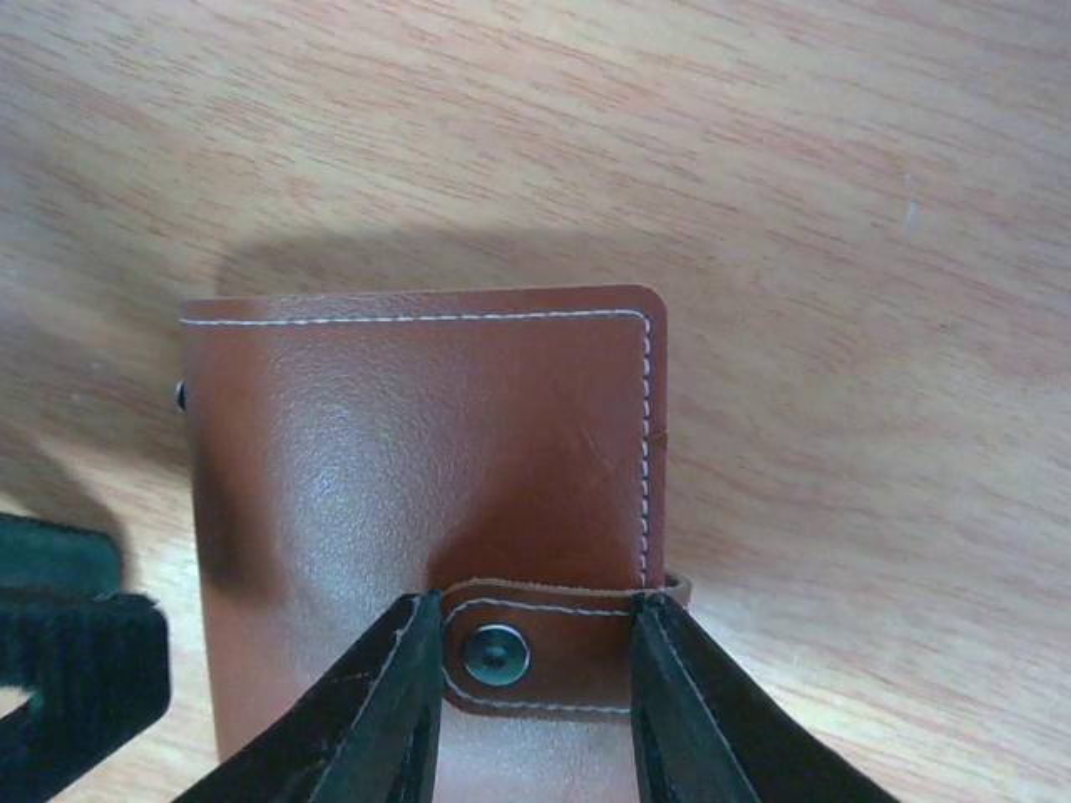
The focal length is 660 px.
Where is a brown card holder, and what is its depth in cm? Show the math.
Pixel: (462, 444)
Edges: (200, 557), (662, 542)
Size in the image = √((662 - 200)² + (557 - 542)²) = 462 px
Real size ≈ 7.1 cm
Distance = focal length · real size / size in the image = 660 · 7.1 / 462 = 10.1 cm
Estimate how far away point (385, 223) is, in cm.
10.9
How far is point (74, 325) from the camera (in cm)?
11.6
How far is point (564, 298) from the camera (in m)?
0.091
